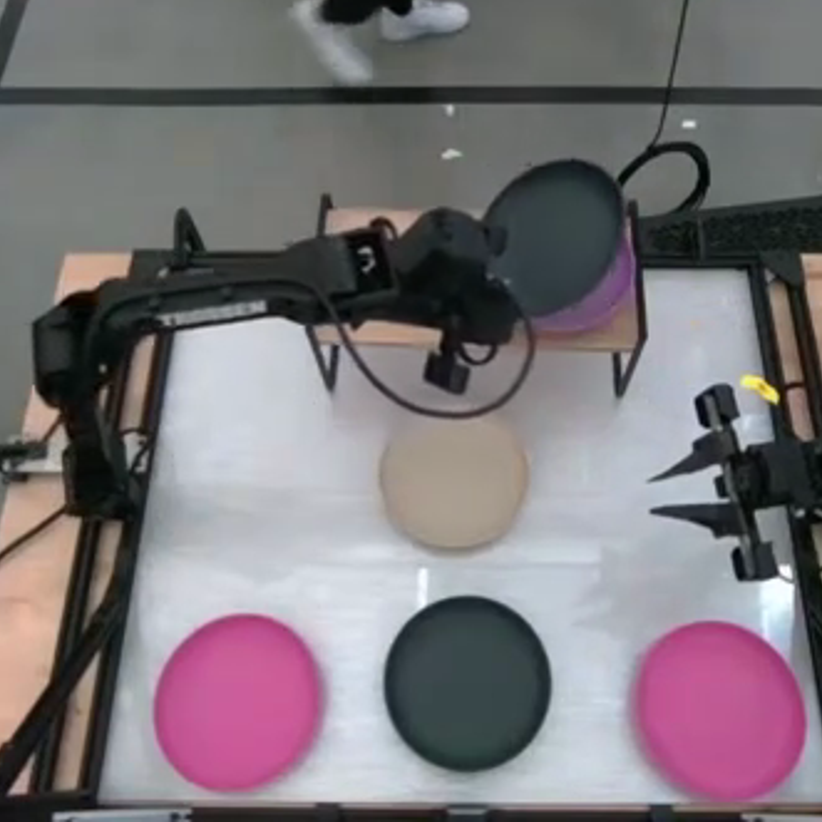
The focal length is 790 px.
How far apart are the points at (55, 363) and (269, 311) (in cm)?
18.9
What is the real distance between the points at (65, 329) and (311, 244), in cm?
23.2
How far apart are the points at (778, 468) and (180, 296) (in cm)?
52.6
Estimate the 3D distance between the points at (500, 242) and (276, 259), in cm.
22.8
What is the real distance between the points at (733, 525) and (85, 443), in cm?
65.5
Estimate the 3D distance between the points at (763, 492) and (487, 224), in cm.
36.4
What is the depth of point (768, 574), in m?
0.683
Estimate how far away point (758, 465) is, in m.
0.712
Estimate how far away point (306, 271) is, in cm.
69.4
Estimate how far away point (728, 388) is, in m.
0.727
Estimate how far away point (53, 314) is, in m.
0.717
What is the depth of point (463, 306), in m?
0.779
